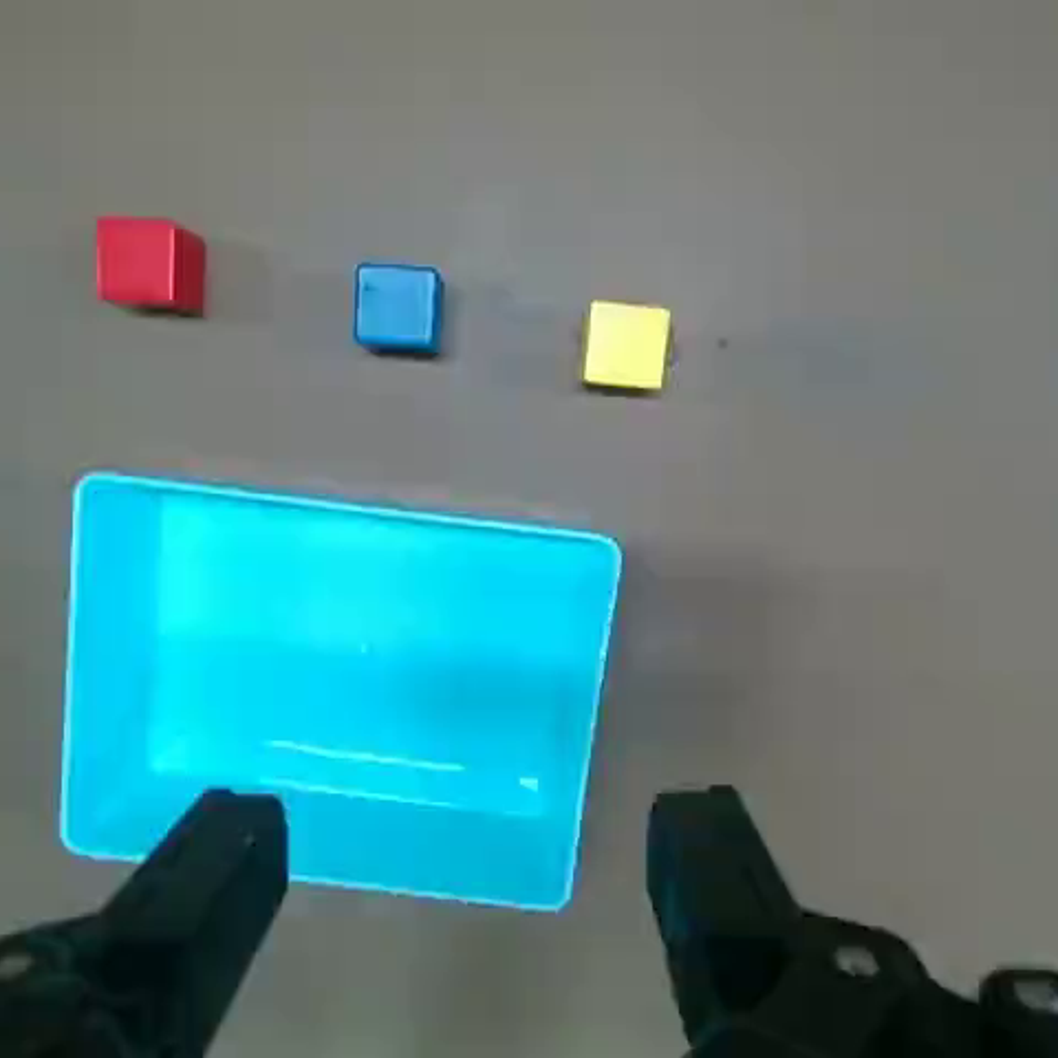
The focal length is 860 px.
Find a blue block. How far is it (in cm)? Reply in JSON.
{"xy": [395, 296], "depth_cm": 52.2}
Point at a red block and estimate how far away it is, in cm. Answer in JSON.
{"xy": [150, 263], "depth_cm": 52.1}
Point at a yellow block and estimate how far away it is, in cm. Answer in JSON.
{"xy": [624, 340], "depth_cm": 52.7}
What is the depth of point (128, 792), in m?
0.597
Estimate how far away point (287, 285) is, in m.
0.567
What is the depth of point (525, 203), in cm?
55.9
